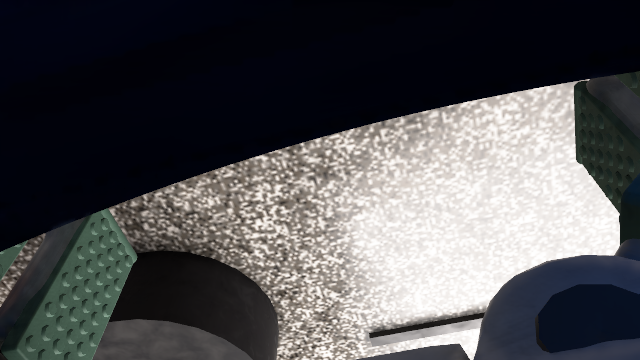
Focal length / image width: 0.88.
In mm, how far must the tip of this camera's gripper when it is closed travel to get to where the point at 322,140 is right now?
865

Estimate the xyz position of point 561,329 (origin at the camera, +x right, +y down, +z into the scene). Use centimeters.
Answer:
(1.6, 1.0, 3.8)

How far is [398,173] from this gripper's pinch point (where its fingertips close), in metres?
0.912

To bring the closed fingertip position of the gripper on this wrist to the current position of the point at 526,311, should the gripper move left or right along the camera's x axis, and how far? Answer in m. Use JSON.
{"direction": "right", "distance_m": 0.016}

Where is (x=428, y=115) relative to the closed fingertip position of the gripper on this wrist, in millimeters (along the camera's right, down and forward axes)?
(185, -97, 833)

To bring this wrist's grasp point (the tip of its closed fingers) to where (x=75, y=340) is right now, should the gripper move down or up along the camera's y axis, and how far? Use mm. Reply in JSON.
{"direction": "down", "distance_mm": 46}

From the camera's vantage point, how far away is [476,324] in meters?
1.231

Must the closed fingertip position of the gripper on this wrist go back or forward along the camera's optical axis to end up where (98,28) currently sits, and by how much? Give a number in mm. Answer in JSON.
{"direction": "back", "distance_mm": 82}

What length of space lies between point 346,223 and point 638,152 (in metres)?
1.002

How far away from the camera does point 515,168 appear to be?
1.022 meters

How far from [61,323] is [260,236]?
100.8 centimetres

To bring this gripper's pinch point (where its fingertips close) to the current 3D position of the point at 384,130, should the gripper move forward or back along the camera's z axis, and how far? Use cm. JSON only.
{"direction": "forward", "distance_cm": 85.1}

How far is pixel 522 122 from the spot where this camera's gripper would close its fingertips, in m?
0.913

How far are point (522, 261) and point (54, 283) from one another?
44.97 inches

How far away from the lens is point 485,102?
0.947 m

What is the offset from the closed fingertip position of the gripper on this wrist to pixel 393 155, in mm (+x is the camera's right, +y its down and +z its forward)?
(132, -31, 879)

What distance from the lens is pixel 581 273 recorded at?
4.2 centimetres

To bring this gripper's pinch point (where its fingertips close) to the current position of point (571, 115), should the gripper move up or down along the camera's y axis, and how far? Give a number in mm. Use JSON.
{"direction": "up", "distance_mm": 97}

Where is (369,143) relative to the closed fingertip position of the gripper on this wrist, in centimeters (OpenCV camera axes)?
(8.8, -5.2, 86.6)

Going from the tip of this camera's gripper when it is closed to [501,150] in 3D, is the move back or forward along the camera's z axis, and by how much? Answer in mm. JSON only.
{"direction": "forward", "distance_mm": 872}
